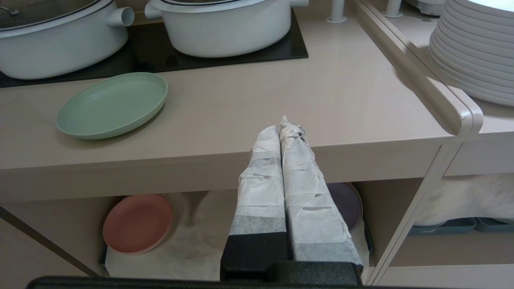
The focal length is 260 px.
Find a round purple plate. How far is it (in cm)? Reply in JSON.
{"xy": [345, 202], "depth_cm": 70.8}
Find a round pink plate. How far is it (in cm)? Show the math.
Pixel: (137, 222)
Edge pixels: (103, 226), (172, 222)
Size in pixels = √((172 − 103)² + (226 − 222)²) = 69 px
Actual size ≈ 19.7 cm
Distance = focal length × actual size ÷ size in pixels = 260 × 19.7 ÷ 69 = 74.2 cm
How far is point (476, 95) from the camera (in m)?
0.372
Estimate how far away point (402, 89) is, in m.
0.417
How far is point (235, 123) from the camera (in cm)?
39.8
